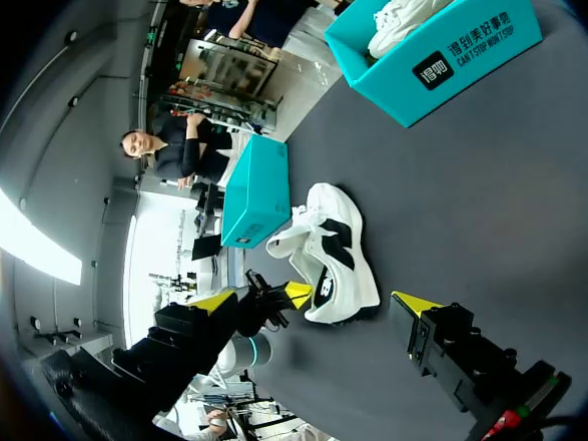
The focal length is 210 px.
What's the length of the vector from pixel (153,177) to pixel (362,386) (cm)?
568.1
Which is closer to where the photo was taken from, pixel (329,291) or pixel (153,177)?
pixel (329,291)
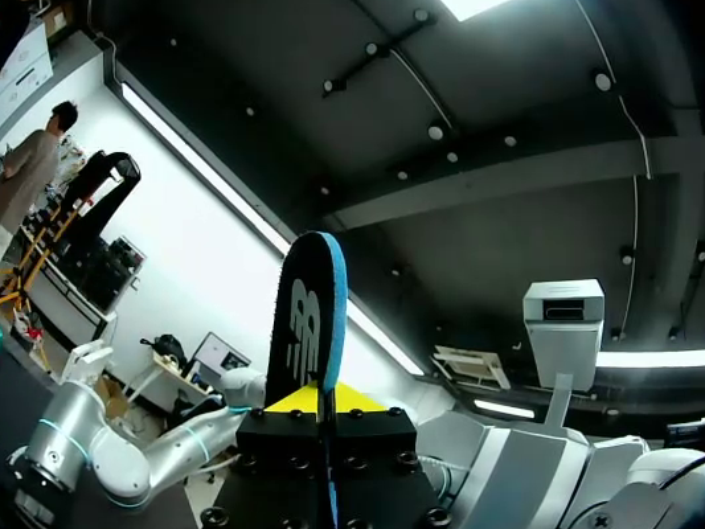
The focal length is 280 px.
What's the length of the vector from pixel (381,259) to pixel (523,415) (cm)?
341.9
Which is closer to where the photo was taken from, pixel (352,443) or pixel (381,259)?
pixel (352,443)
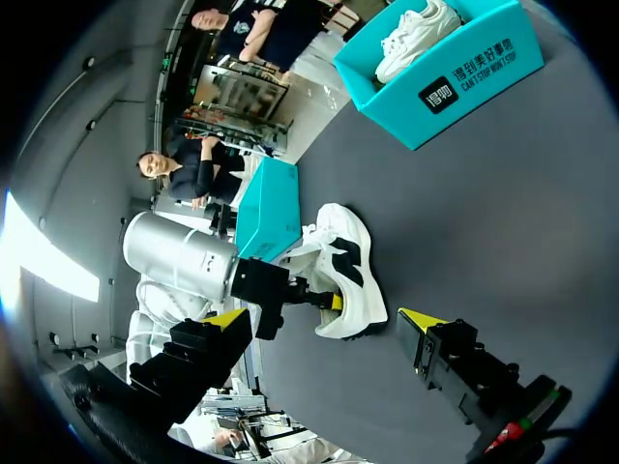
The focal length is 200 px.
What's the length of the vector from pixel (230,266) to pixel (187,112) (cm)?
354.5
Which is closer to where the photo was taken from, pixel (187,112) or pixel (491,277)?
pixel (491,277)
